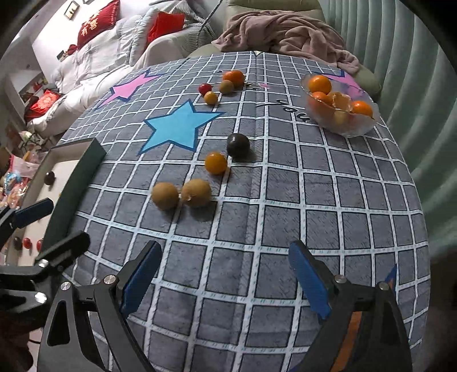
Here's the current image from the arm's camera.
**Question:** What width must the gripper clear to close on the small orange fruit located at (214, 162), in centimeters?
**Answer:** My estimate is 2.2 centimeters.

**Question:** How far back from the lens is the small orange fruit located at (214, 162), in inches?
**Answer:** It's roughly 6.5 inches from the lens.

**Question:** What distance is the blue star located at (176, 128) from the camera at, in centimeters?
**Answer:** 22.8 centimeters.

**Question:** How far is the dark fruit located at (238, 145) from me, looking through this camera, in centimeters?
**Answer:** The camera is 17.3 centimeters from the dark fruit located at (238, 145).

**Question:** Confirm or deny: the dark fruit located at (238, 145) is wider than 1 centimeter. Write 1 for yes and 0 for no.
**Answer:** 1

